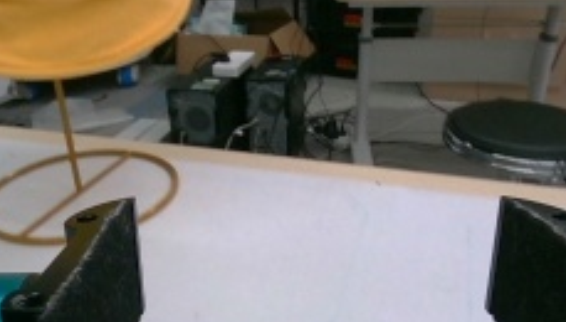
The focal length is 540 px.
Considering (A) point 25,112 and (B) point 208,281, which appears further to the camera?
(A) point 25,112

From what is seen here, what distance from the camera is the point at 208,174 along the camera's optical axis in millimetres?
462

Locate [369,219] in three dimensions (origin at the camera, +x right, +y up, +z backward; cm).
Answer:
(6.2, -4.3, -39.2)

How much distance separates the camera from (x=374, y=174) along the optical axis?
49.4 cm

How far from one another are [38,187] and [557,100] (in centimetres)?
244.5

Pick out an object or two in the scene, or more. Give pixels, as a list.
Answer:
- ring (77,196)

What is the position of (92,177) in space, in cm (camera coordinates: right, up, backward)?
(-16.6, -1.4, -46.2)

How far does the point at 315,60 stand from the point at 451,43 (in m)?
1.144

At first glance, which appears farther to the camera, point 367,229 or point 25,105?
point 25,105

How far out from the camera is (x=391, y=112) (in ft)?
8.180

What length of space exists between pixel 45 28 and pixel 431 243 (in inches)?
10.69

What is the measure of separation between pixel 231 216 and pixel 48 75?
16.1cm

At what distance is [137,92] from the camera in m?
2.858

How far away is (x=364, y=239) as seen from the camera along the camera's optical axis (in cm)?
36.7

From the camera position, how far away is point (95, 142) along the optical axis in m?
0.543

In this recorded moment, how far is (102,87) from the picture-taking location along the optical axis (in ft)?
9.605

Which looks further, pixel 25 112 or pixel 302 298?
pixel 25 112

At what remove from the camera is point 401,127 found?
233.4cm
